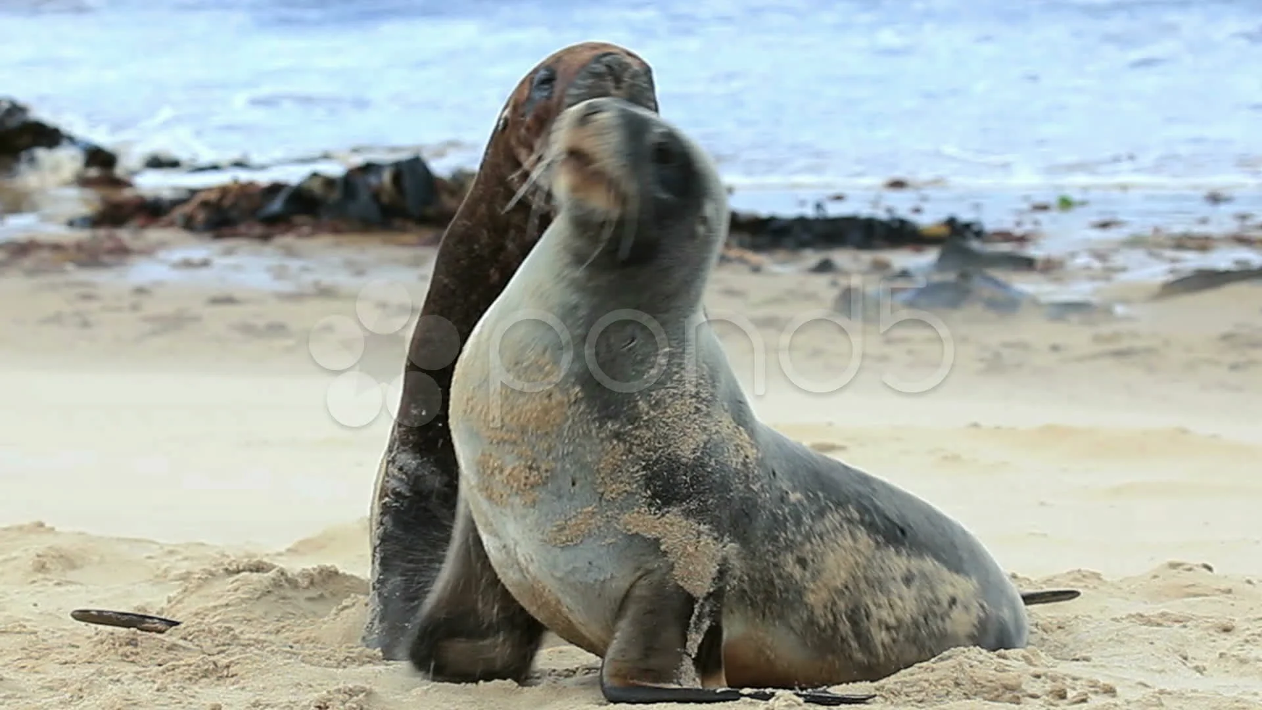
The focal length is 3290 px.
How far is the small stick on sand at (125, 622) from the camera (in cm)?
659.8
